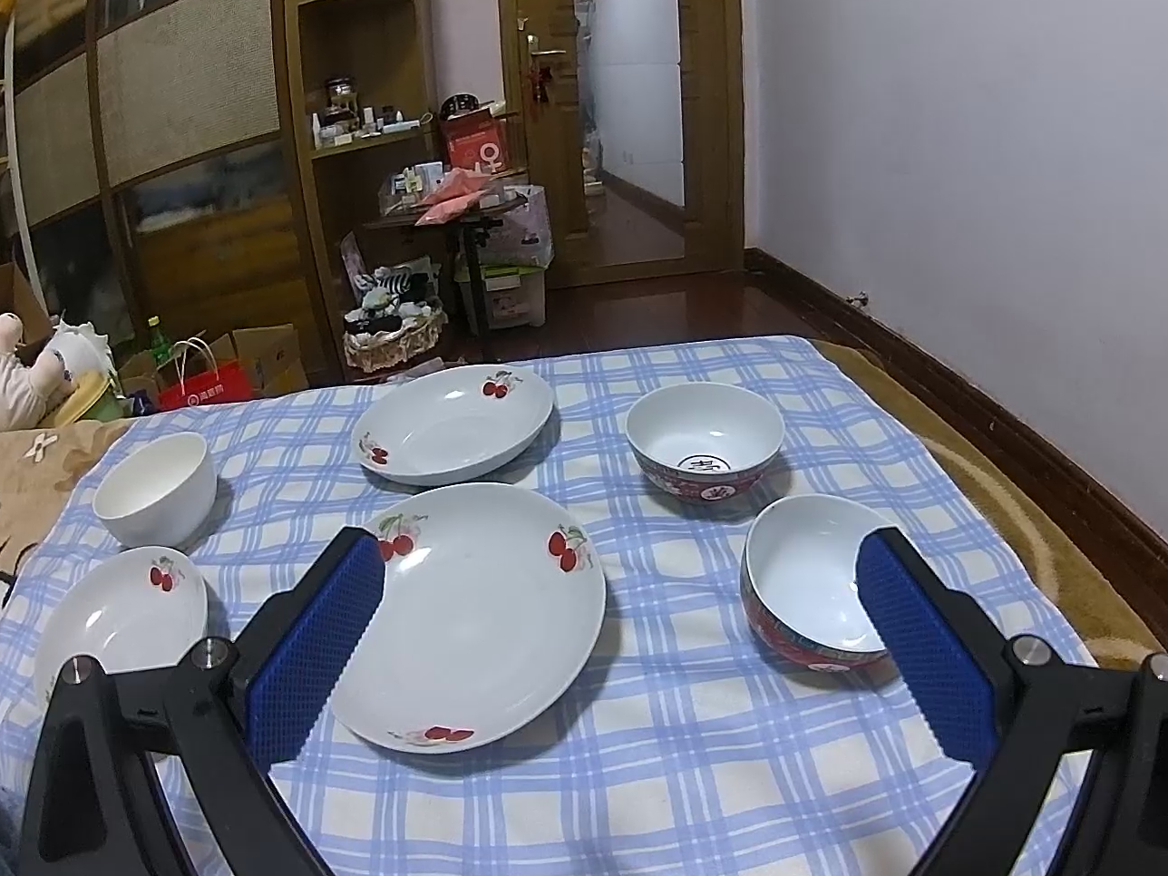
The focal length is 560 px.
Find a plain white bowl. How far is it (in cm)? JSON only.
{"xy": [161, 511], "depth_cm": 32.0}
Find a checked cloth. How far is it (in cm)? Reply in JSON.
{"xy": [701, 793], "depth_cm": 19.6}
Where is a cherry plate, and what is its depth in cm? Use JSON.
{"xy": [489, 618], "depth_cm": 30.0}
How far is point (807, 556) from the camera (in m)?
0.312
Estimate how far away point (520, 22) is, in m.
1.681
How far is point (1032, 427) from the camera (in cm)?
97.9
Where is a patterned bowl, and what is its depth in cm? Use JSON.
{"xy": [701, 442], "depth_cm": 43.1}
